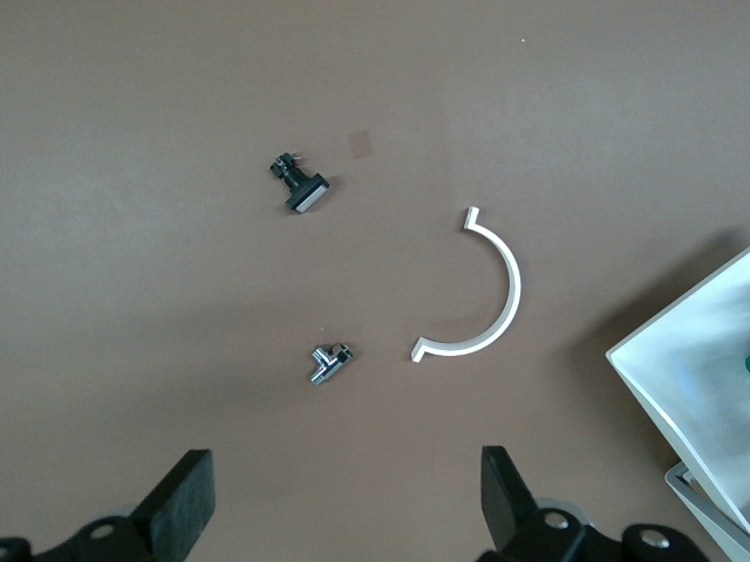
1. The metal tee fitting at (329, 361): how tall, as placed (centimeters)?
It stands 1.8 cm high.
